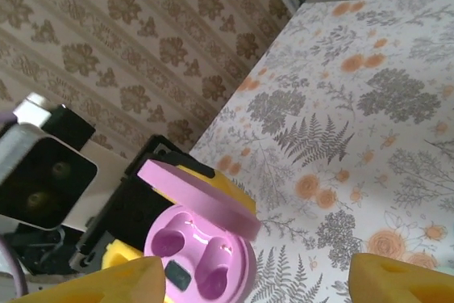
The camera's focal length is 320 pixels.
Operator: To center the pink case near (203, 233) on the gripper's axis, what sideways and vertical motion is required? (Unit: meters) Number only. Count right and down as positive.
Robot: (-0.023, 0.023)
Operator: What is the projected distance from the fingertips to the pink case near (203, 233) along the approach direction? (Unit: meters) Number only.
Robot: 0.044
